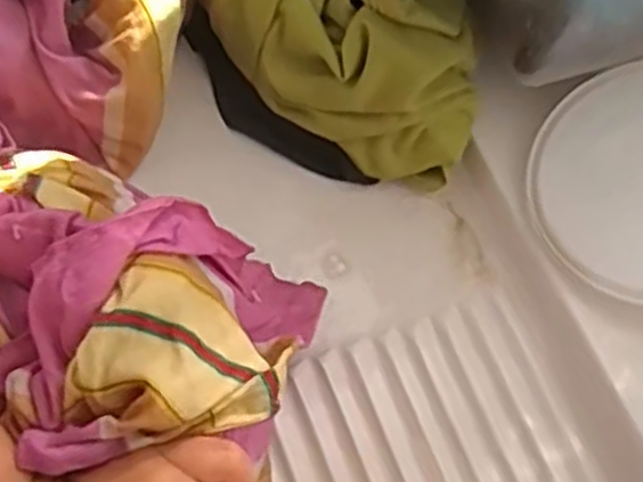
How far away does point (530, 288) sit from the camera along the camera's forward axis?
0.474 m

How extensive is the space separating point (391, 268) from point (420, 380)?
2.39 inches

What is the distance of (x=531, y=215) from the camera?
474 millimetres

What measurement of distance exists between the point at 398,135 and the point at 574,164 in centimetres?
9.3

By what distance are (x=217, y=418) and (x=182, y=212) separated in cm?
9.3

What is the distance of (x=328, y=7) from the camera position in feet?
1.439

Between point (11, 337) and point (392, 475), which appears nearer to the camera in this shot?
point (11, 337)

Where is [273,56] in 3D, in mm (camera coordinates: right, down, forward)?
(-26, -98, 451)

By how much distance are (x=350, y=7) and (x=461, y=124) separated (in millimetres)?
88

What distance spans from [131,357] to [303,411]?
131 millimetres

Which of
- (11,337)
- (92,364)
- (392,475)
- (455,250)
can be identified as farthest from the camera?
(455,250)

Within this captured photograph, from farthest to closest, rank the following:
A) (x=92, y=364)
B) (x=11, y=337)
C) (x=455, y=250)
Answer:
1. (x=455, y=250)
2. (x=11, y=337)
3. (x=92, y=364)

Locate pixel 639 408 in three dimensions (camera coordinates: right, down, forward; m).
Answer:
(0.154, 0.081, 0.443)

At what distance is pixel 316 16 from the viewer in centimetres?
43.5

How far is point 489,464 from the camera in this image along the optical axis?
0.440 metres

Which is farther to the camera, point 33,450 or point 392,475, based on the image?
point 392,475

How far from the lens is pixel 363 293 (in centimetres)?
46.3

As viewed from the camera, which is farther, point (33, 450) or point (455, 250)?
point (455, 250)

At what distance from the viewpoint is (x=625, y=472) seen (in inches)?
17.78

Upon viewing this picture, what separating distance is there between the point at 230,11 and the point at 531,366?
24.5cm

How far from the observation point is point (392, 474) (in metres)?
0.433

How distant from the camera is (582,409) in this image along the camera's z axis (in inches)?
18.08

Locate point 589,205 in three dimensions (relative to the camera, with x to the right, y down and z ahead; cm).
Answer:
(13.7, -1.9, 46.0)
